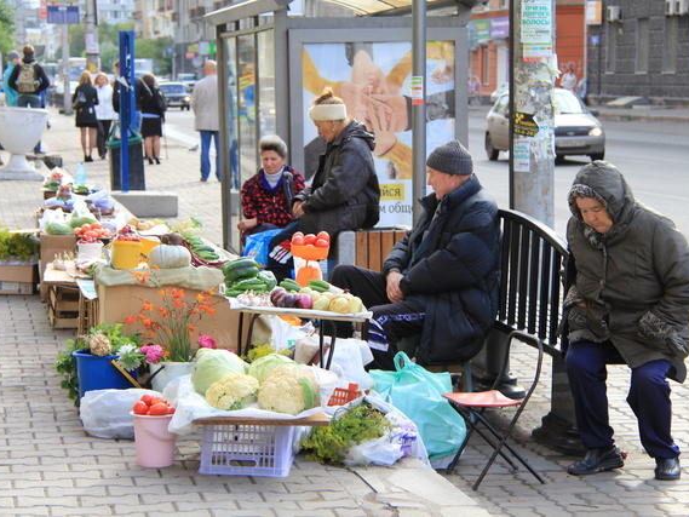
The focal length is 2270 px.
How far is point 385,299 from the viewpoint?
13357mm

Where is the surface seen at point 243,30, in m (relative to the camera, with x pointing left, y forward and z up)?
(0.88, 19.89, 1.99)

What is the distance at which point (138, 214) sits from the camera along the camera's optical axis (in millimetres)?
29315

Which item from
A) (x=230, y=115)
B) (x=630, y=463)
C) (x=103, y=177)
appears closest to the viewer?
(x=630, y=463)

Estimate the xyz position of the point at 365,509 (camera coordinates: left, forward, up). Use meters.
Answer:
(-0.08, 8.63, -0.95)

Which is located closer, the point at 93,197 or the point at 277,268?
the point at 277,268

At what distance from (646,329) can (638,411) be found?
405 millimetres

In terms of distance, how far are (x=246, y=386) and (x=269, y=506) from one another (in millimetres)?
1107

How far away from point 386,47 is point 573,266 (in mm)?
6915

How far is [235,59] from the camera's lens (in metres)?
21.0

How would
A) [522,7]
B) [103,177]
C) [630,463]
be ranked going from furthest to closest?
[103,177]
[522,7]
[630,463]

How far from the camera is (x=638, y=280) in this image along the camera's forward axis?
10491 mm

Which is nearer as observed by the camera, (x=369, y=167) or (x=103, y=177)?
(x=369, y=167)

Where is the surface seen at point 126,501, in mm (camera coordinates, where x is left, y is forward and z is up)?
(835, 8709, -933)

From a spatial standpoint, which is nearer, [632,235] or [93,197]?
[632,235]

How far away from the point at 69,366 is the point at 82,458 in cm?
193

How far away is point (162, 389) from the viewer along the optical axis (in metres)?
11.3

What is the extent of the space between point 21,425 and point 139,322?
1626mm

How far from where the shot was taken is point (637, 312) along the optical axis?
34.6 ft

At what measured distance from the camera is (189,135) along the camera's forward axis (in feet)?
217

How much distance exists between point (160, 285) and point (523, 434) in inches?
85.5

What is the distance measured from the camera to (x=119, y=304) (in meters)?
12.5

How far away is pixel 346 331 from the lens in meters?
12.8
